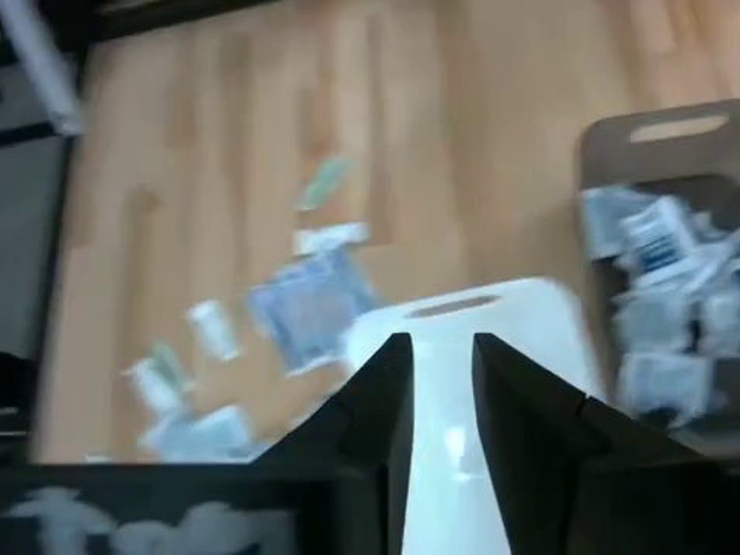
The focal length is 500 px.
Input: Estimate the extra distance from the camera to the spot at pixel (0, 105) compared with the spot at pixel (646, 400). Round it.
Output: About 152 cm.
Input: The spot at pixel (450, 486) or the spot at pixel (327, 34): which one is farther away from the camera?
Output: The spot at pixel (327, 34).
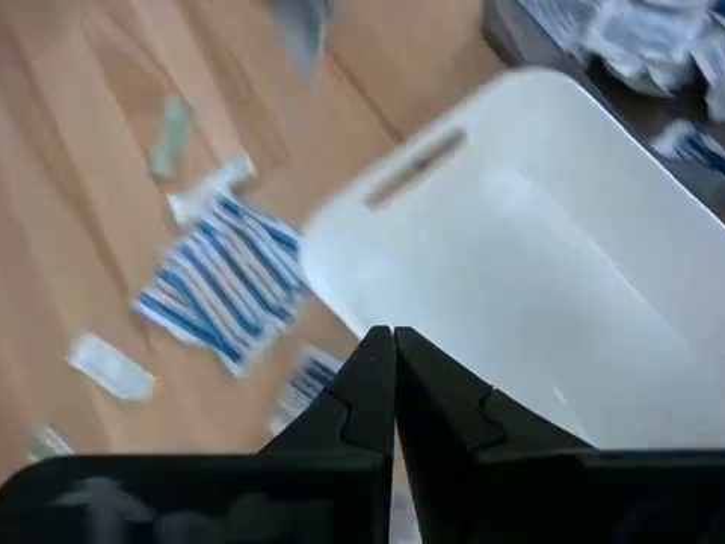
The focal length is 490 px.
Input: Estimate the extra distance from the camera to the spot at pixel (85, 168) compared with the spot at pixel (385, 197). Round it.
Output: About 10 cm.
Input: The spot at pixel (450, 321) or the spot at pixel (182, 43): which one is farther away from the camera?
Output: The spot at pixel (182, 43).
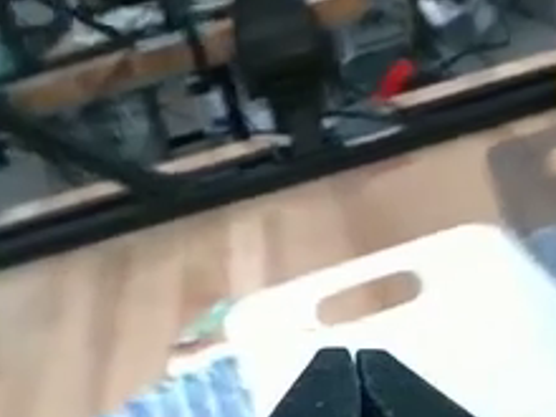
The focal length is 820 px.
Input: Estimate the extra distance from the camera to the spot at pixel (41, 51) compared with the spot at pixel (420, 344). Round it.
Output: About 166 cm.
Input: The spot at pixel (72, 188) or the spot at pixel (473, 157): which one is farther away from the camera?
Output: The spot at pixel (72, 188).
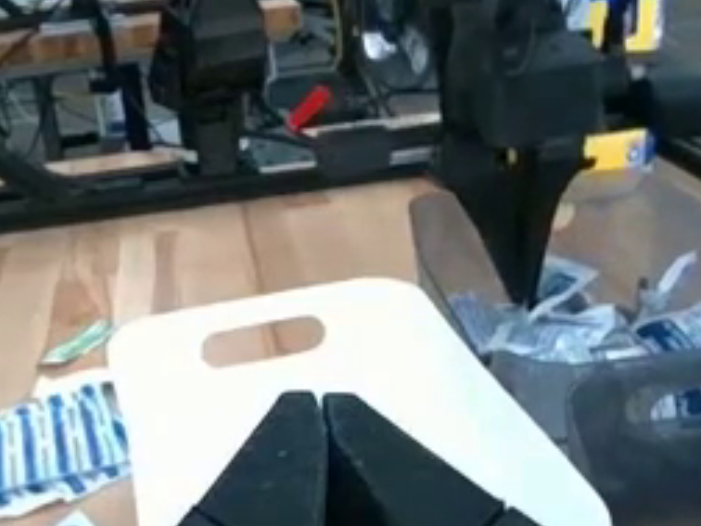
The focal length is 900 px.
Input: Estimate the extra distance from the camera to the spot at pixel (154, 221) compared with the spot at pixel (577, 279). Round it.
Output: About 23 cm.
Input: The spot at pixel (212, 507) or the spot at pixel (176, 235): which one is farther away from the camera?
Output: The spot at pixel (176, 235).
